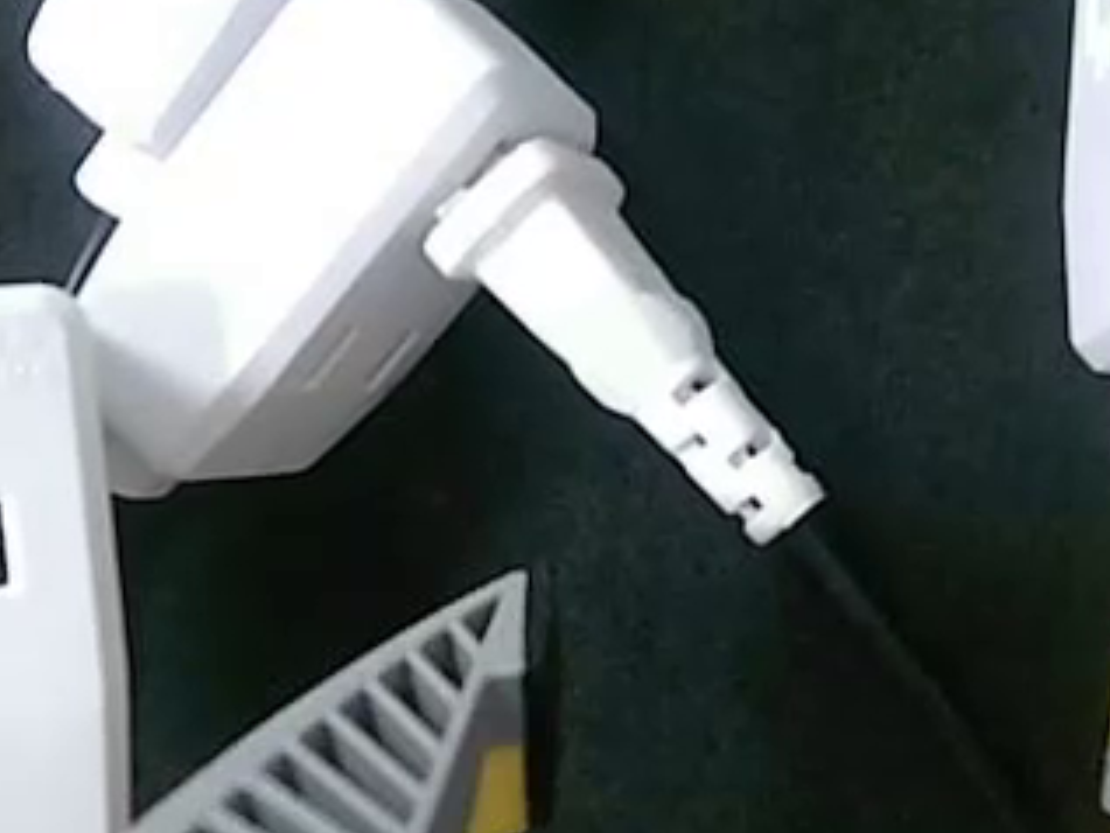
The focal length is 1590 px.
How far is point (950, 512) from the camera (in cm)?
14.0
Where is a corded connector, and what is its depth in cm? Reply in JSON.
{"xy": [537, 229], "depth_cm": 13.3}
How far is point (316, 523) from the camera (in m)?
0.159
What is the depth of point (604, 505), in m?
0.150
